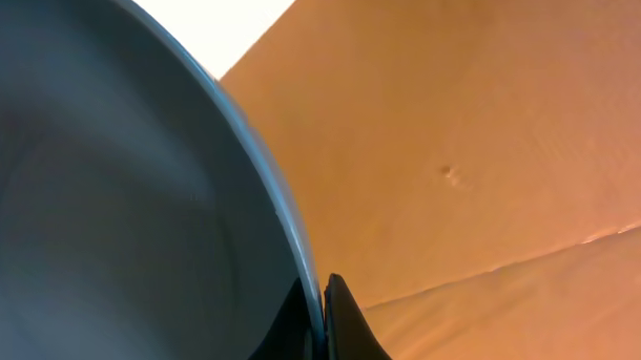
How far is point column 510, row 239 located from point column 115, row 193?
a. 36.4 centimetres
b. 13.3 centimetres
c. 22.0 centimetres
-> a. 36.4 centimetres
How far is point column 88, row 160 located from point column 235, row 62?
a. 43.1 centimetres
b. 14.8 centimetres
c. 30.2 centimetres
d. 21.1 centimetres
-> a. 43.1 centimetres
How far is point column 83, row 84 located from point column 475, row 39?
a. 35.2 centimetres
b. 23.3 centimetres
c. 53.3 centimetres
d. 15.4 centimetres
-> a. 35.2 centimetres
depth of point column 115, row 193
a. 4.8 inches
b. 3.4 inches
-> a. 4.8 inches
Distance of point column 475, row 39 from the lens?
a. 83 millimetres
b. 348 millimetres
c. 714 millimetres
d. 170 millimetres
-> b. 348 millimetres
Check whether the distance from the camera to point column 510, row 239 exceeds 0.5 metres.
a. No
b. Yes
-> a. No
